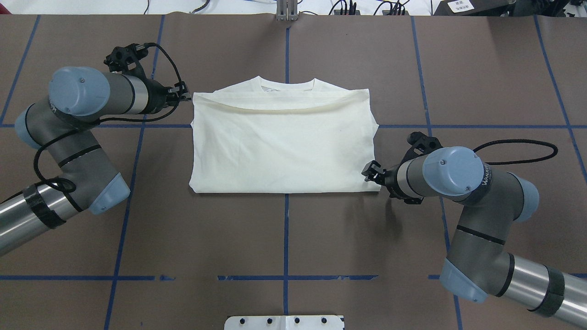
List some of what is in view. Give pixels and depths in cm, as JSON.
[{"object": "aluminium frame post", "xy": [286, 10], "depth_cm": 99.1}]
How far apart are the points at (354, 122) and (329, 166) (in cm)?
15.3
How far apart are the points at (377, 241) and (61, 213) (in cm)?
65.7
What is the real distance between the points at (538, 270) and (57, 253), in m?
0.984
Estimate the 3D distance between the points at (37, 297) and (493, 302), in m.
1.048
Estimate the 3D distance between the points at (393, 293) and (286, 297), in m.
0.249
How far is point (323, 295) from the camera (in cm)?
74.3
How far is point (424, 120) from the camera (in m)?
0.908
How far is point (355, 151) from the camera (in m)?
0.848
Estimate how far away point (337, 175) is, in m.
0.823
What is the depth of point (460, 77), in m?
0.971
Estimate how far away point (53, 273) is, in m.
0.754
